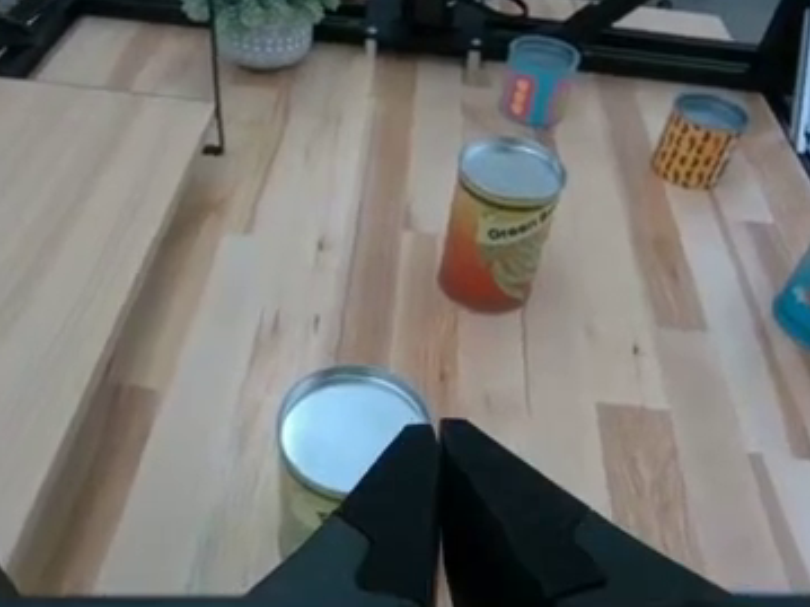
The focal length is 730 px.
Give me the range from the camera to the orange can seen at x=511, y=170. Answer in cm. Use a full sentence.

Seen from the camera, the orange can seen at x=511, y=170 lies at a depth of 45.1 cm.

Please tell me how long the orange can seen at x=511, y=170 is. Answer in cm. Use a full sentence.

End to end, the orange can seen at x=511, y=170 spans about 11.3 cm.

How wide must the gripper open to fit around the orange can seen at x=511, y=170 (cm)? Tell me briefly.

The orange can seen at x=511, y=170 is roughly 6.2 cm across.

